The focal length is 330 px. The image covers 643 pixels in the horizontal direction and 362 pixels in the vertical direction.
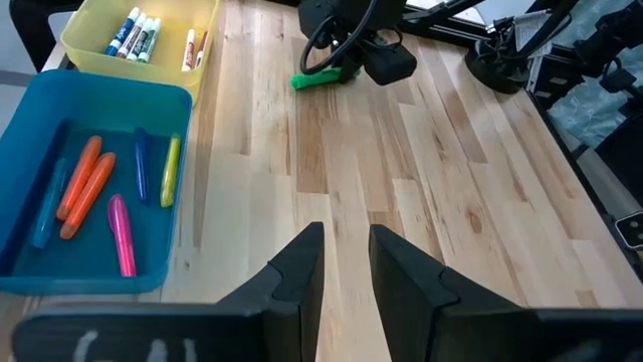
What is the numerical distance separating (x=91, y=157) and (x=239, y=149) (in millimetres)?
143

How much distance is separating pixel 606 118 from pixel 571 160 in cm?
224.2

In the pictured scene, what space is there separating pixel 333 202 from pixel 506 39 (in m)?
0.53

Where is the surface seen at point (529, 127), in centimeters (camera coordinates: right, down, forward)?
(37.6, -10.4, 58.8)

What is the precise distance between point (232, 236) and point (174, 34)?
310 mm

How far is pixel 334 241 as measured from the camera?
348mm

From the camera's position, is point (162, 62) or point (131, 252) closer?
point (131, 252)

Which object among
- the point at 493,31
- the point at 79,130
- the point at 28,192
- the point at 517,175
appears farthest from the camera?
the point at 493,31

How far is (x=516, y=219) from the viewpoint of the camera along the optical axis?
0.45 metres

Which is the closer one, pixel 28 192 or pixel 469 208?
pixel 28 192

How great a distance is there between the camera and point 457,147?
1.626ft

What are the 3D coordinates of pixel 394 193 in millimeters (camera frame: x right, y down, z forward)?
(89, 12, 409)

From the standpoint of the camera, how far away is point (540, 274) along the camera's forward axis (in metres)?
0.41

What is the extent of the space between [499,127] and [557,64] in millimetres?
358

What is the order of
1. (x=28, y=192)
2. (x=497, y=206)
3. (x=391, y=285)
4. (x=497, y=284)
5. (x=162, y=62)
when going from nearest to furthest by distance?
(x=391, y=285) < (x=28, y=192) < (x=497, y=284) < (x=162, y=62) < (x=497, y=206)

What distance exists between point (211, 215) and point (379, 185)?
202 millimetres

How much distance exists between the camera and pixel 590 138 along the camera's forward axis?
7.750ft

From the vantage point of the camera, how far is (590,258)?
446 millimetres

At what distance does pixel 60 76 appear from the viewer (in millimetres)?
285

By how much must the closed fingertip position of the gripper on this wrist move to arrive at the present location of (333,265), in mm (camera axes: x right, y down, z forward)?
(0, 65, 224)

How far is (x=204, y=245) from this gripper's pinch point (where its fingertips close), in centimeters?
23.6

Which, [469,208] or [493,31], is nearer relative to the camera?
[469,208]

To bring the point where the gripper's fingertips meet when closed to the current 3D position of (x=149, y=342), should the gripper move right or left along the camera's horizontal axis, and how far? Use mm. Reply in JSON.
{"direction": "left", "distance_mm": 29}

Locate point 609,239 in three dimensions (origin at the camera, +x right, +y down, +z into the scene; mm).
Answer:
(425, 83, 479)

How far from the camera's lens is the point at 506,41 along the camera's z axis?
633 millimetres

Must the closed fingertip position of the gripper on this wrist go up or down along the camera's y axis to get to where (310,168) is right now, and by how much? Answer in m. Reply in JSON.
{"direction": "up", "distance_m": 0.038}

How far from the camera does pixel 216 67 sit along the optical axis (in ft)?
1.44
